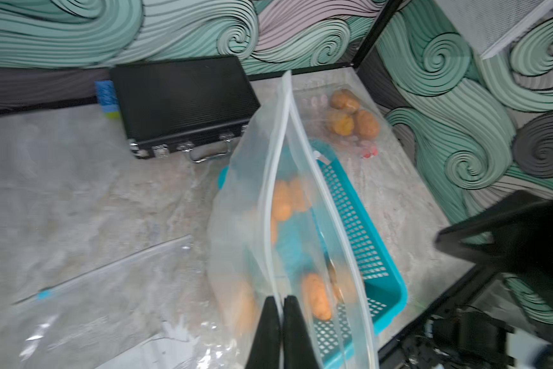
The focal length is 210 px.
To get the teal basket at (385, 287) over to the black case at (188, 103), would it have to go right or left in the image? Left
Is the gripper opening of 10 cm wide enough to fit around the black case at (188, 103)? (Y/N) N
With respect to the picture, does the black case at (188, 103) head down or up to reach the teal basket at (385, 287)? Down
